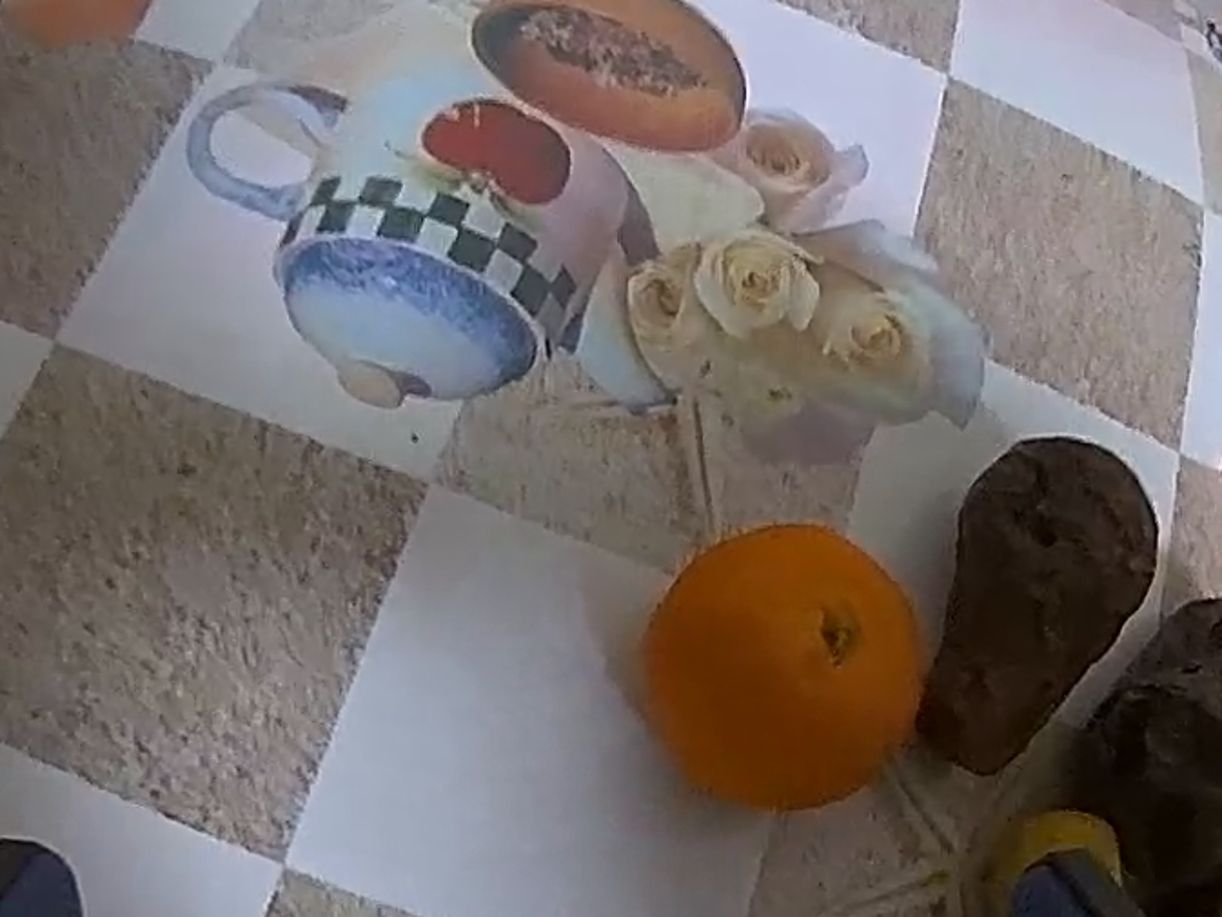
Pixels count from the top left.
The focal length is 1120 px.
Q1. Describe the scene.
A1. An orange sits on a checkered surface of white and speckled brown squares, next to dark brown, lumpy objects. The surface is printed with pictures of a checkered cup or pot, pale roses and cut fruit. Part of something yellow and dark blue shows at the bottom right.

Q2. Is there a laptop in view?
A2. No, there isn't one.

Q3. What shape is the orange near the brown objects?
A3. It is round, like a ball.

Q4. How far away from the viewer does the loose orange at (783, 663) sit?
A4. 13.7 centimetres

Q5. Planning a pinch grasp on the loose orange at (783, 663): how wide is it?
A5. 3.9 centimetres

